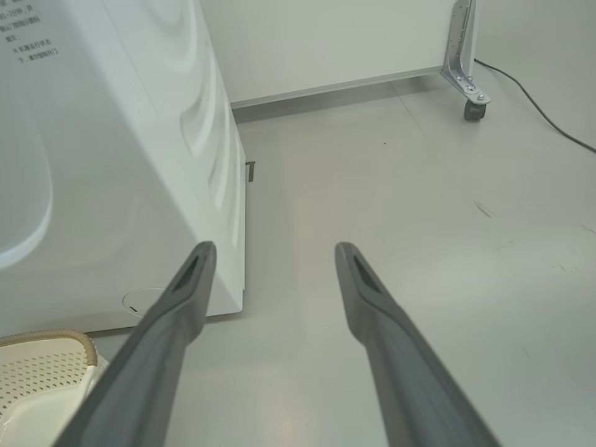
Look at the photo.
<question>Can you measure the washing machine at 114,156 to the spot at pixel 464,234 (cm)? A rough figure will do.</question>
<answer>Roughly 54 cm.</answer>
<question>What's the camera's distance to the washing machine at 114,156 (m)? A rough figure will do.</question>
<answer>It's roughly 0.24 m from the lens.</answer>
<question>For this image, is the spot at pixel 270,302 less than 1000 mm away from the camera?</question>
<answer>Yep.</answer>
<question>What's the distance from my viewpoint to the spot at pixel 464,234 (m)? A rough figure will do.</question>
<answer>I'd estimate 0.55 m.</answer>
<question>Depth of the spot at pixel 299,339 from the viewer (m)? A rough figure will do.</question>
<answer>The camera is 0.45 m from the spot at pixel 299,339.</answer>
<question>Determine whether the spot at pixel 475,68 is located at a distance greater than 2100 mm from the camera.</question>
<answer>Nope.</answer>
